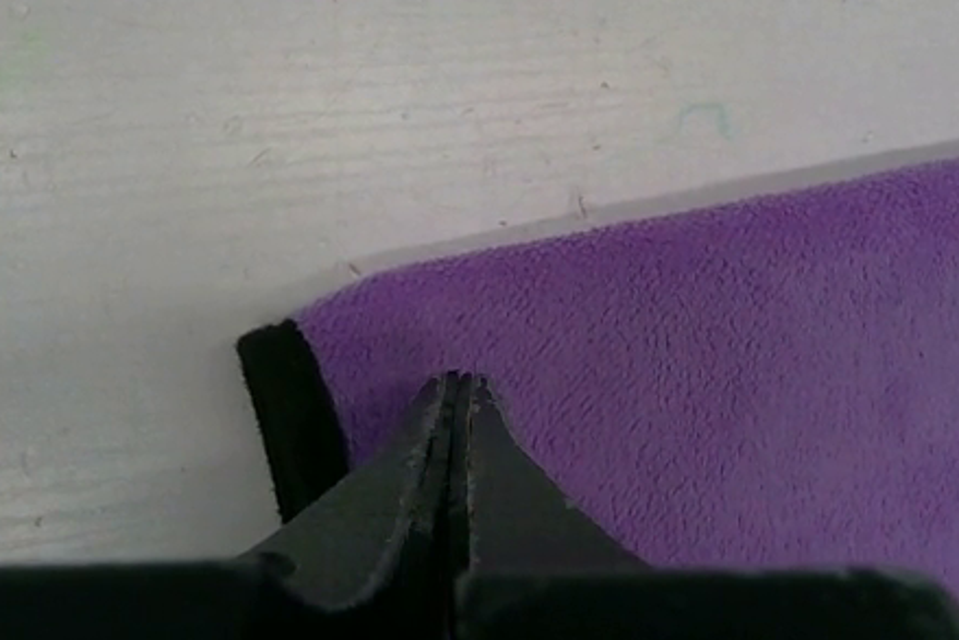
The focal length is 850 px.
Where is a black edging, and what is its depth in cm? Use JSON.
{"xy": [304, 440], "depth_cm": 15.8}
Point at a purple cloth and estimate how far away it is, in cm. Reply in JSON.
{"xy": [925, 368], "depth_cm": 20.0}
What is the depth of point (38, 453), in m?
0.15
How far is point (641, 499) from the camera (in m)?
0.18
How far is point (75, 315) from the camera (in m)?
0.15
